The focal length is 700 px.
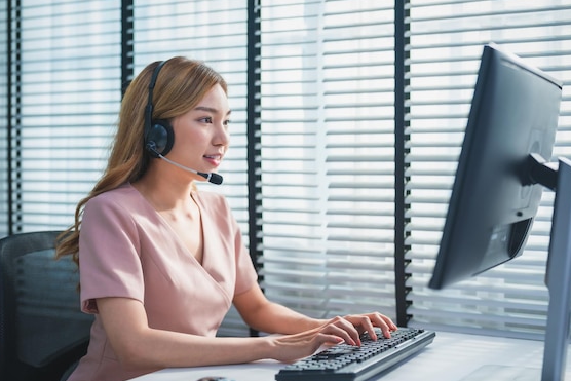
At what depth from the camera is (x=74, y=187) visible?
9.19ft

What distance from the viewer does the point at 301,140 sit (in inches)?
93.3

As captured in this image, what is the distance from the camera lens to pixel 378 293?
2229 mm

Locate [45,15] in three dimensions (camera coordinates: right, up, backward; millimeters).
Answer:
(-983, 716, -2866)

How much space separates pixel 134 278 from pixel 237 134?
971 mm

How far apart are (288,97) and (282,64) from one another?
0.37 feet

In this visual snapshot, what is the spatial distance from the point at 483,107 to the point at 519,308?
1.13 meters

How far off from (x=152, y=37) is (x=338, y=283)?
117 centimetres

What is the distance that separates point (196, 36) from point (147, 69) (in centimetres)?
72

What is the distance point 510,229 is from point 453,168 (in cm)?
84

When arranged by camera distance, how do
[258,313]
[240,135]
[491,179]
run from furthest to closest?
[240,135] > [258,313] > [491,179]

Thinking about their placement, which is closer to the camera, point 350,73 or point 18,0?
point 350,73

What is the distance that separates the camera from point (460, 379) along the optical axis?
139 cm

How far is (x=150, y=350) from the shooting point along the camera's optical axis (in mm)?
1540

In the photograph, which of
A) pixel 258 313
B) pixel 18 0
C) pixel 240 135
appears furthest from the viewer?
pixel 18 0

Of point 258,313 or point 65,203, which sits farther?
point 65,203

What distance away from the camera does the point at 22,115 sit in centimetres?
292

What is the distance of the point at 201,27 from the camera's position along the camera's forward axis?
2569 mm

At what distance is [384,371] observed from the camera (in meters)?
1.45

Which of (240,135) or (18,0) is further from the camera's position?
(18,0)

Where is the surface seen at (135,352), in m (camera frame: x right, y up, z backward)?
(-0.33, -0.36, -1.54)

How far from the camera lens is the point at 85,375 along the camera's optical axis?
1778 millimetres

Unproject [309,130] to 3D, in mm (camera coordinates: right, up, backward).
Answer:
(81, 199, -2345)
